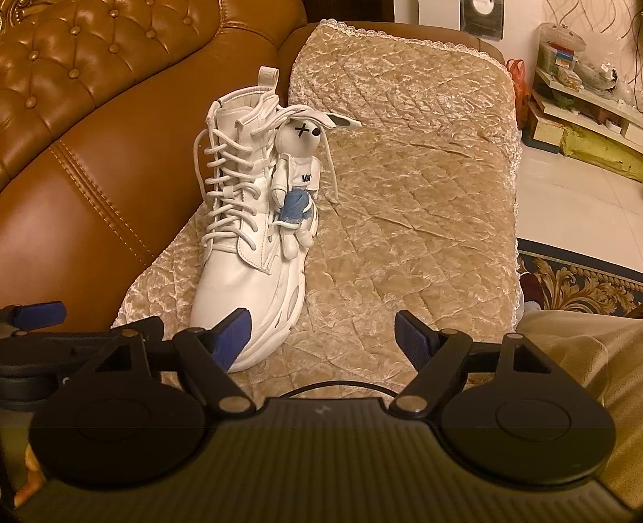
> What's the z-distance of the spot at pixel 168,26 from the camera? Measure in centimeters.
Roughly 41.2 centimeters.
> How far is the spot at pixel 168,26 from the spot at pixel 347,436? Measure in centimeters.
Roughly 70.3 centimeters in a straight line.
> What is the range offset of the spot at pixel 211,285 behind the spot at pixel 347,436? Measure in centimeters.
It's 25.4 centimeters farther away.
> how far apart the spot at pixel 282,366 and the spot at pixel 146,286
Measure in centimeters.
Close to 25.3 centimeters.
> distance from camera to the spot at pixel 146,286? Measure in centimeters.
Approximately 39.8 centimeters.
